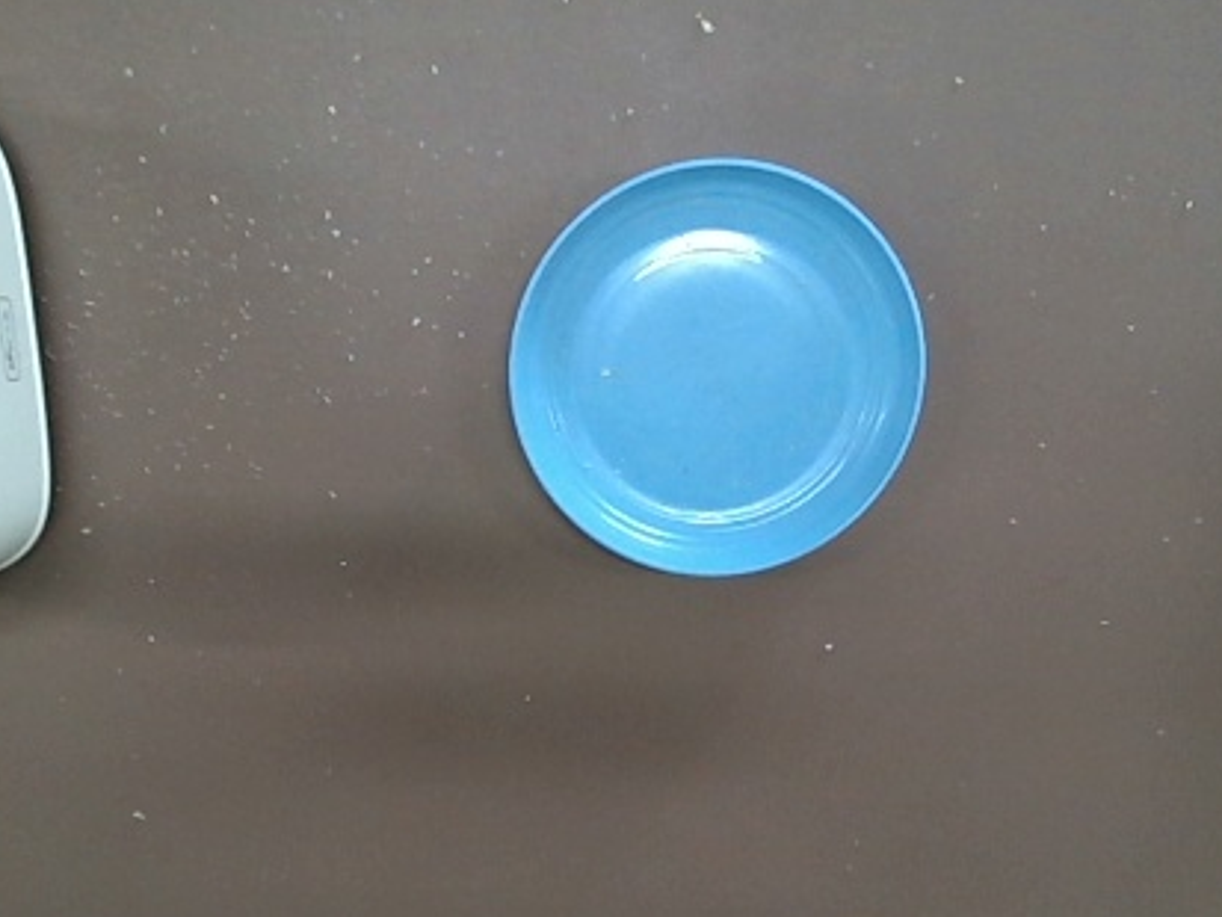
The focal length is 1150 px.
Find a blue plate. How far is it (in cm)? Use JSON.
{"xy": [720, 350], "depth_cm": 55.8}
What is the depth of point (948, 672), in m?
0.609
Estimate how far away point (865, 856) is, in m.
0.632
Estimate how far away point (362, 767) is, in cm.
61.4
